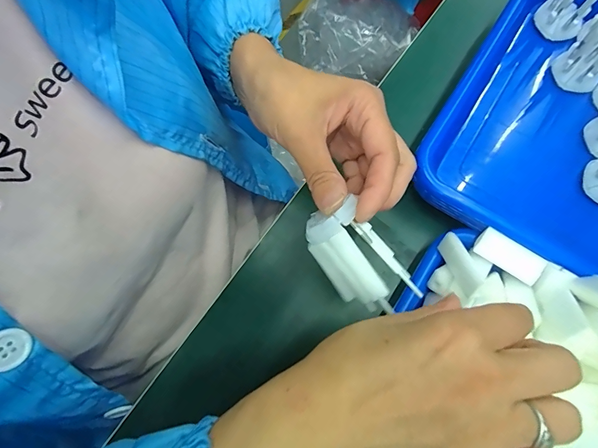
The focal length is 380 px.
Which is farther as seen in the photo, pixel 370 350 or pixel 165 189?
pixel 165 189

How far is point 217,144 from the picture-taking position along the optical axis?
27.0 cm

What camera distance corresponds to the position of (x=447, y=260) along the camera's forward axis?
0.862 ft

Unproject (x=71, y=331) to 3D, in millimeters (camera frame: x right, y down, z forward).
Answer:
(-128, 61, 222)

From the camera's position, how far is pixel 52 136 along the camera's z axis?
18.2 centimetres

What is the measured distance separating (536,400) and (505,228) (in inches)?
5.25

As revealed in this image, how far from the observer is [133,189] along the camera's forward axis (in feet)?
0.726

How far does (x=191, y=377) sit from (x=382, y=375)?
0.176 meters

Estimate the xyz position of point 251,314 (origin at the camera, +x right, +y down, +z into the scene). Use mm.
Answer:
(-39, 75, 318)

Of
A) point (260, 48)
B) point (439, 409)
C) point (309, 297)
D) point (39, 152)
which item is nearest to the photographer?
point (439, 409)

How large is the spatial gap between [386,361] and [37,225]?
17.5 centimetres

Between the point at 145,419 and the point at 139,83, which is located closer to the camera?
the point at 139,83

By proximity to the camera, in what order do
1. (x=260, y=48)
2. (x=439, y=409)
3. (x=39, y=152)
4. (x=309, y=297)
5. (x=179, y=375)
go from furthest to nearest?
(x=309, y=297) → (x=179, y=375) → (x=260, y=48) → (x=39, y=152) → (x=439, y=409)

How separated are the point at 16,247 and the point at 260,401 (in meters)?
0.134

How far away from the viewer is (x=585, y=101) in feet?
1.003

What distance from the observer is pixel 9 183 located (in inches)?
6.82

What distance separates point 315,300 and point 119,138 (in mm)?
192

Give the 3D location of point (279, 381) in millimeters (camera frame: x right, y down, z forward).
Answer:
(-9, 74, 179)

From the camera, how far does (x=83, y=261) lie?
8.35 inches

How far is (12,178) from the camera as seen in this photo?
0.568ft

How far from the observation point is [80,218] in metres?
0.202

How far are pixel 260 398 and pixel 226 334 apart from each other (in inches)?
5.46

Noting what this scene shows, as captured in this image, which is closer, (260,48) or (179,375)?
(260,48)
